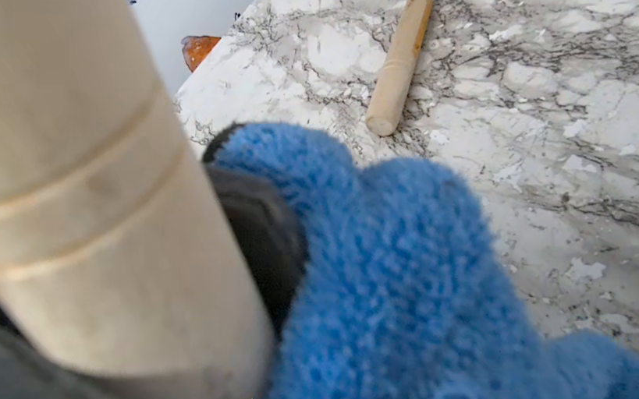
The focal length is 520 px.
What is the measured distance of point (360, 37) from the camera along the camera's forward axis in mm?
470

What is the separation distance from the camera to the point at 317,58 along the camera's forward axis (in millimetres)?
488

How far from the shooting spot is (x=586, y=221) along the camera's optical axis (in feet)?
0.93

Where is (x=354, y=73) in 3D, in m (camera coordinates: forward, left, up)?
(0.447, -0.027, 0.100)

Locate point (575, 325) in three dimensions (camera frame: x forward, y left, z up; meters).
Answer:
(0.261, -0.118, -0.055)

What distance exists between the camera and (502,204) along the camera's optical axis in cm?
31.4

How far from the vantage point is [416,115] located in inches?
15.21

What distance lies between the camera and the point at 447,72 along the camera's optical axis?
393 millimetres

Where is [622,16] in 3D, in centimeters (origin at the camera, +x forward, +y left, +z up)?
(34.0, -18.4, 10.6)

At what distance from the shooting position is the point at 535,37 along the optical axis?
36.7 cm

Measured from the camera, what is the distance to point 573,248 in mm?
280

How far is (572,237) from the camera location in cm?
28.4
